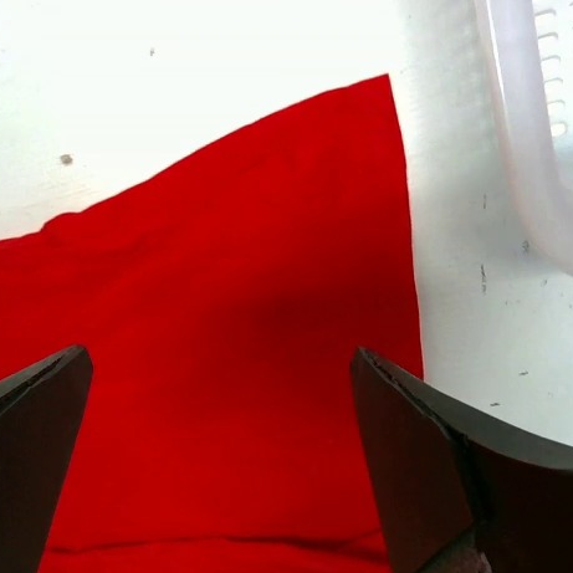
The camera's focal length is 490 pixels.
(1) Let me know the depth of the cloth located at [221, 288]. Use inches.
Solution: approximately 10.5 inches
